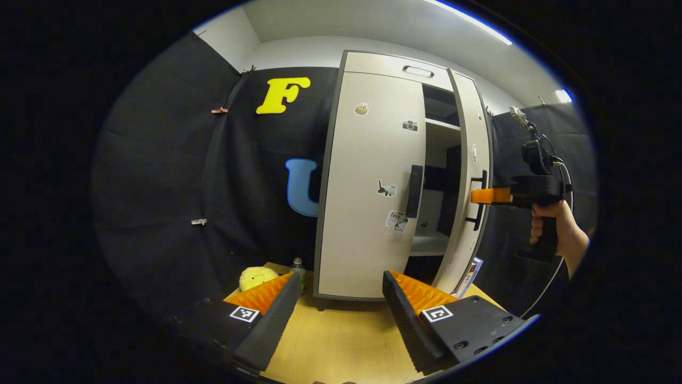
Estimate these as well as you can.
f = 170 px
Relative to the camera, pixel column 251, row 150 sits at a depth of 786 millimetres.
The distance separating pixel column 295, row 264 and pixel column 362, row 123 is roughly 589 millimetres.
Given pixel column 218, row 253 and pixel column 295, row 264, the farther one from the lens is pixel column 218, row 253.
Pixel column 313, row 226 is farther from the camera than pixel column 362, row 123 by 432 millimetres.
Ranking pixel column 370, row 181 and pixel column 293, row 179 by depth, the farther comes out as pixel column 293, row 179.
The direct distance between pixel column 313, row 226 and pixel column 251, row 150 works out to 560 millimetres.
